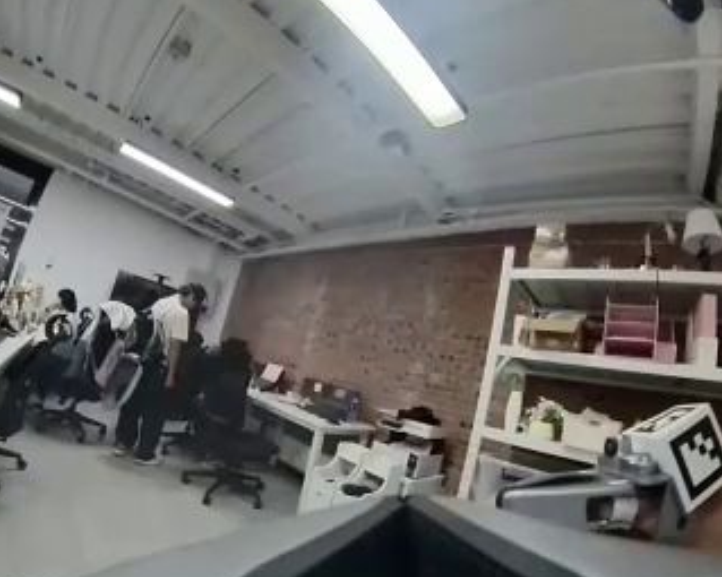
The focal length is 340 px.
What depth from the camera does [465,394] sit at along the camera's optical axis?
7.820ft

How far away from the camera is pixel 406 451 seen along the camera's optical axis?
2.03 metres

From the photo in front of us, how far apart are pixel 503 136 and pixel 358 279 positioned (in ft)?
6.51

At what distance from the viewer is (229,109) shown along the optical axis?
2655mm

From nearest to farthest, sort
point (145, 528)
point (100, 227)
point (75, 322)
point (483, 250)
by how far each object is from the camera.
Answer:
1. point (145, 528)
2. point (483, 250)
3. point (75, 322)
4. point (100, 227)

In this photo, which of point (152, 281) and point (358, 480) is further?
point (152, 281)

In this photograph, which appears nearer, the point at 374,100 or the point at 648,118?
the point at 648,118

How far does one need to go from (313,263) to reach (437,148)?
2.20 m

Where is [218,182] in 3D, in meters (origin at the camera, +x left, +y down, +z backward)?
(1.579, -1.192, -3.687)

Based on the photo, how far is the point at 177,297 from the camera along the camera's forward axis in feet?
9.21

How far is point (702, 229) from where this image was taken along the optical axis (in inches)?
46.71

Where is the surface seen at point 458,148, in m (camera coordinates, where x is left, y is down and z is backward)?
(-0.709, -1.068, -2.453)

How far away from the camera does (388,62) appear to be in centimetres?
146.9

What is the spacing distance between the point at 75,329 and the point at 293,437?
2735mm

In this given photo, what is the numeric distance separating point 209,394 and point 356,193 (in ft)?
7.72

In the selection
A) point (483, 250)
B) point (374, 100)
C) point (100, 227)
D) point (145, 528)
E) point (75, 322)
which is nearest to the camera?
point (145, 528)

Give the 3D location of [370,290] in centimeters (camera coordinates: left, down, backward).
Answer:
(-8.9, 2.0, -343.8)

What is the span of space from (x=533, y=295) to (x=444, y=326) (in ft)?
2.95

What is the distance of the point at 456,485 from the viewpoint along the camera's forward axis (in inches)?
83.68

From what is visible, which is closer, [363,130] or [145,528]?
[145,528]

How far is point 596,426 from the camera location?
1170 mm

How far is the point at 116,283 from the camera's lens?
4.06m

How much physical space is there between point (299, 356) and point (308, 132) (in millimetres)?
2299
